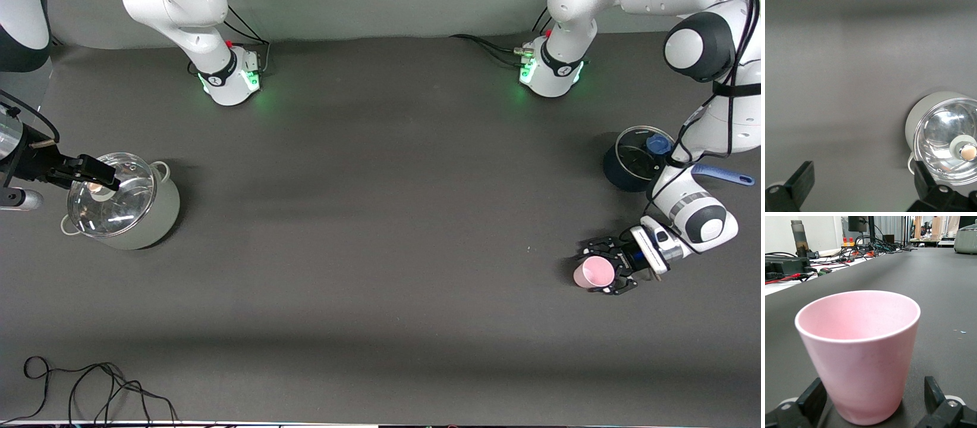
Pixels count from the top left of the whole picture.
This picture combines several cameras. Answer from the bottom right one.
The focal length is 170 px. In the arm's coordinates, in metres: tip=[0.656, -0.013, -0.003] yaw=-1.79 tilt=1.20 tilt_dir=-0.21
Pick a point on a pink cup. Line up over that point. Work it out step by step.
Pink cup: pixel (859, 355)
Where the gripper would land: (876, 388)
Offset right in the image ≈ 0.001 m
Offset up in the image ≈ -0.054 m (measured in the arm's xy plane; from this camera angle, the point appears above the landing spot)
Image right, in the arm's axes = (cos(yaw), sin(yaw)) = (cos(-1.79), sin(-1.79)) = (-0.217, -0.976)
Image up, in the arm's axes = (-sin(yaw), cos(yaw)) = (0.976, -0.217)
Move = offset right × image right + offset up × image up = 0.001 × (-0.217, -0.976) + (-0.054) × (0.976, -0.217) = (-0.053, 0.011) m
Goal = tip + move = (0.656, -0.013) + (-0.053, 0.011) = (0.603, -0.002) m
Distance to move = √((-0.053)² + 0.011²) = 0.054 m
Lined up to begin with (within 0.02 m)? 0.054 ≥ 0.02, so no
